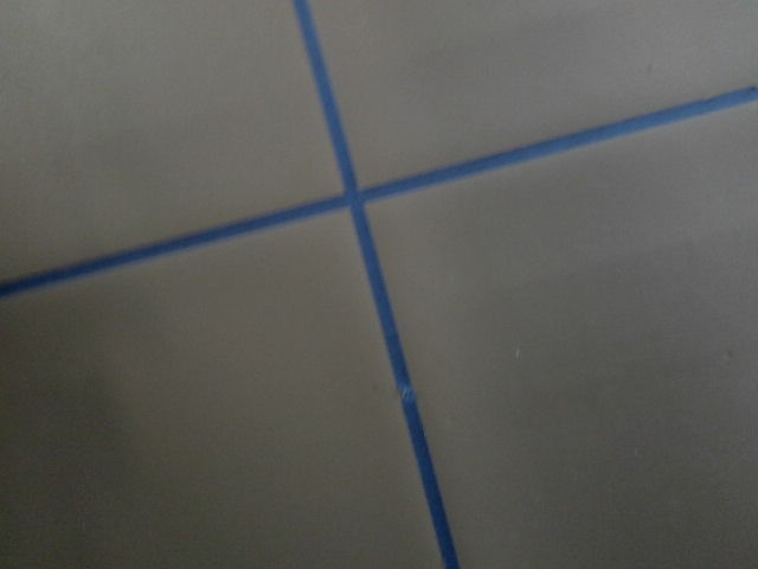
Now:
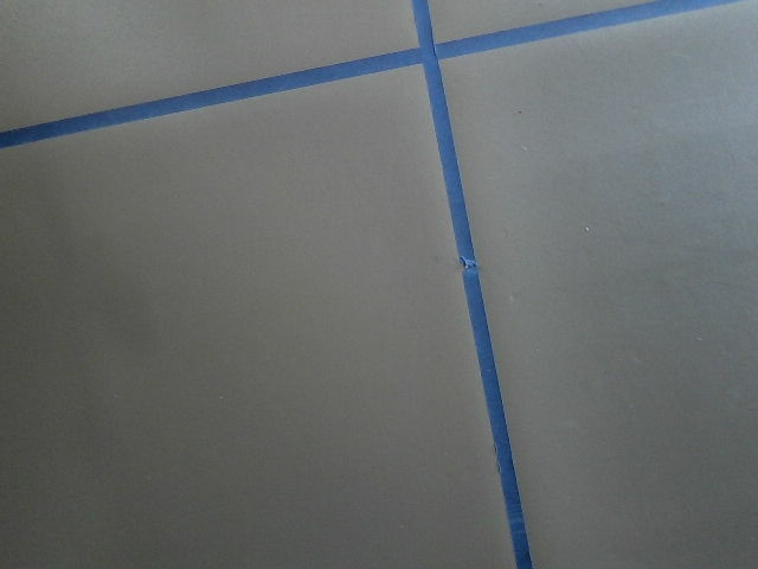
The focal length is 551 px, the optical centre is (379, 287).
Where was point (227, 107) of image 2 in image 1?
[174, 260]
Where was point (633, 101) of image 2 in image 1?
[552, 228]
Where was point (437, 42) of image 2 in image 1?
[361, 188]
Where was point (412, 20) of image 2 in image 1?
[337, 168]
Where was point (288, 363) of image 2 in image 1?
[245, 493]
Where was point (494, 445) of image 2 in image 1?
[443, 561]
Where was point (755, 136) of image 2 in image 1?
[676, 254]
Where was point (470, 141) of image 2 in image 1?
[400, 277]
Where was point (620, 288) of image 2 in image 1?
[552, 407]
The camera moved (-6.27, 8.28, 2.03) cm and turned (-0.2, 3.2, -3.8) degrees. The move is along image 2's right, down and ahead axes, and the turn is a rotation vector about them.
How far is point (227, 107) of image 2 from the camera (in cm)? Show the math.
In image 1: (174, 260)
Lens distortion: small
With the camera's turn undone = (174, 260) rotated by (0.2, -3.2, 3.8) degrees = (141, 243)
Disparity in y = 243 - 107 = 136 px
Pixels from centre = 243 - 287 = -44 px
Depth = (focal length · move down - pixels from centre · move ahead) / disparity = (551 · 8.28 - (-44) · 2.03) / 136 = (4562.28 - (-89.32)) / 136 = 4651.6 / 136 = 34.2 cm
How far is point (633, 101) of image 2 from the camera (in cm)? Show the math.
In image 1: (552, 228)
Lens distortion: small
With the camera's turn undone = (552, 228) rotated by (0.2, -3.2, 3.8) degrees = (522, 237)
Disparity in y = 237 - 101 = 136 px
Pixels from centre = 237 - 287 = -50 px
Depth = (focal length · move down - pixels from centre · move ahead) / disparity = (551 · 8.28 - (-50) · 2.03) / 136 = (4562.28 - (-101.5)) / 136 = 4663.78 / 136 = 34.3 cm
